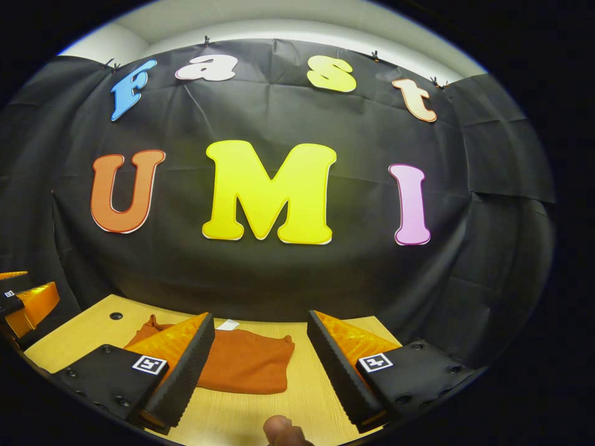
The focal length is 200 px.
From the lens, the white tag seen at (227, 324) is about 59 centimetres away.
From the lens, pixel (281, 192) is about 54 centimetres away.
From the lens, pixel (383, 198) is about 60 centimetres away.
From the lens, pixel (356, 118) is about 59 centimetres away.
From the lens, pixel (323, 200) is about 56 centimetres away.
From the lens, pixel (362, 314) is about 69 centimetres away.
